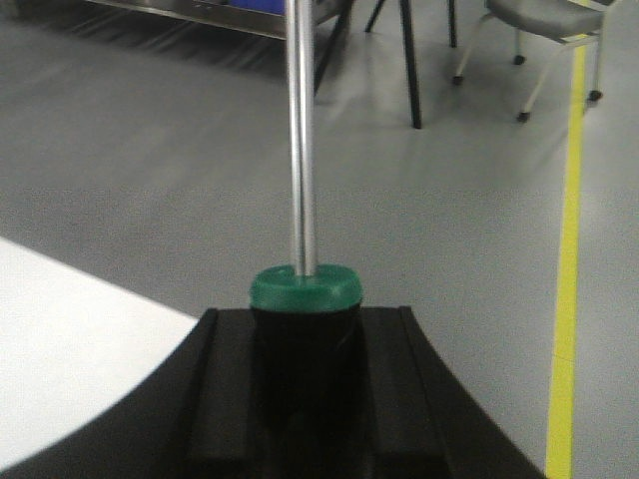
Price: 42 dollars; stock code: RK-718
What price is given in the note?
The price given is 42 dollars.

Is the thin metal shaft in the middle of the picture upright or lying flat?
Upright

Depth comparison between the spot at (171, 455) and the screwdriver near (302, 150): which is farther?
the screwdriver near (302, 150)

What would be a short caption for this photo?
Gripper holding a metal-shafted tool

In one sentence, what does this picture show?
A dark gripper holds a tool with a green collar and a thin metal shaft, above a grey floor with a yellow line and some furniture legs in the background.

